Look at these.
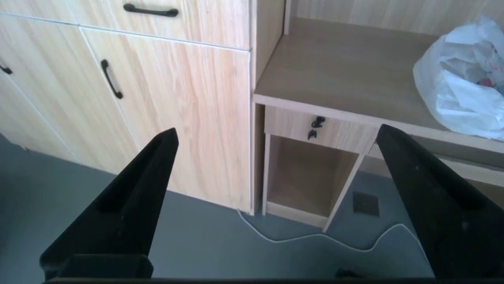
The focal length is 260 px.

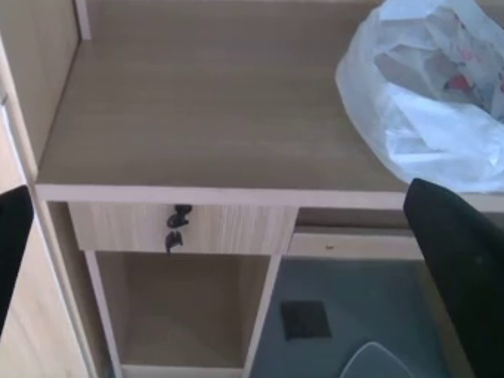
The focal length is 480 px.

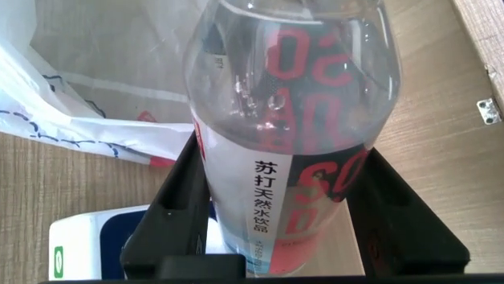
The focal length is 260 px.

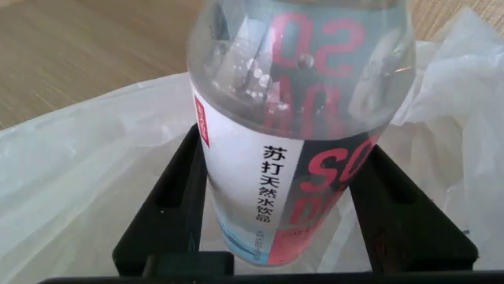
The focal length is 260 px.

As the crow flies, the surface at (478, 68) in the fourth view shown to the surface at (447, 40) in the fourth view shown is 1.1 in.
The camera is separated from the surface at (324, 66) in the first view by 26.1 in.
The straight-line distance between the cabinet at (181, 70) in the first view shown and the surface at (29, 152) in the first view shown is 42.9 in.
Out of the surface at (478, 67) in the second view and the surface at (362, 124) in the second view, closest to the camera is the surface at (362, 124) in the second view.
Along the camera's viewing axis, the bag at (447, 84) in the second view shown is 27.4 in out.
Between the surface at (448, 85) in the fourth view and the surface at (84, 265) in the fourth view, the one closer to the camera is the surface at (84, 265) in the fourth view.
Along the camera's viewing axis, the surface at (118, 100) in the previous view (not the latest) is 9.5 in out.
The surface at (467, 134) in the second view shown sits 19.7 in from the camera.
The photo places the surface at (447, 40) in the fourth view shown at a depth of 7.1 in.
